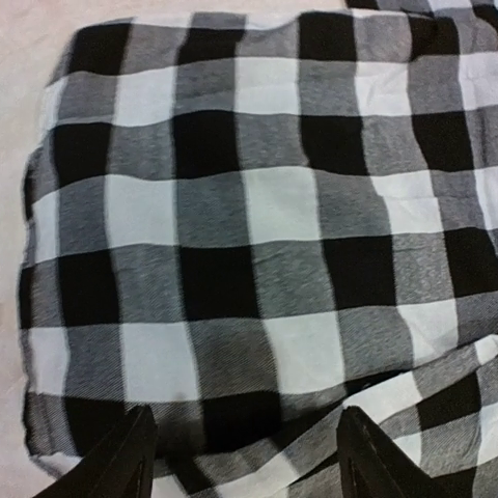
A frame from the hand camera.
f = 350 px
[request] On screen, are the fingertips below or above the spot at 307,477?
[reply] above
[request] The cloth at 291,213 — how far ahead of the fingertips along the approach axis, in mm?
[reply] 111 mm
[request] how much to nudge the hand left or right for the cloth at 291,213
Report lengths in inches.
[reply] 0.9 in right
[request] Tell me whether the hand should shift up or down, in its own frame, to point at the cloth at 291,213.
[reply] up
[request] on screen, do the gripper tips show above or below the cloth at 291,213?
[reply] below
